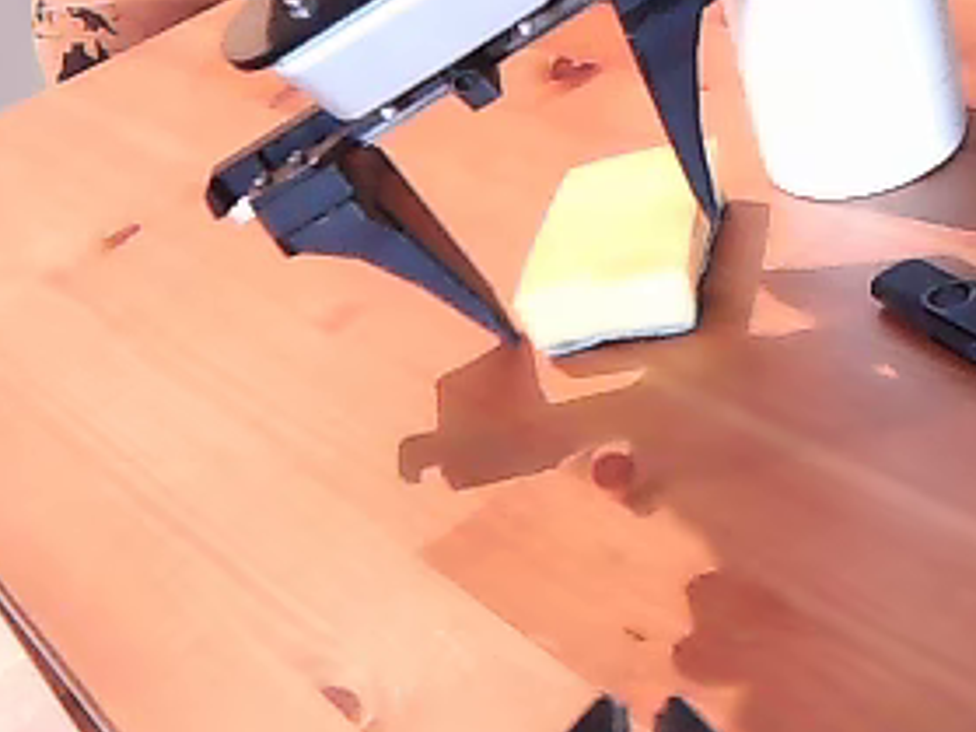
Input: Tell me how far into the scene the small yellow foam sponge at <617, 257> sits, measured from the camera.
Output: 0.493 m
Input: Let's figure out how wide the small yellow foam sponge at <617, 257> is.
Output: 0.060 m
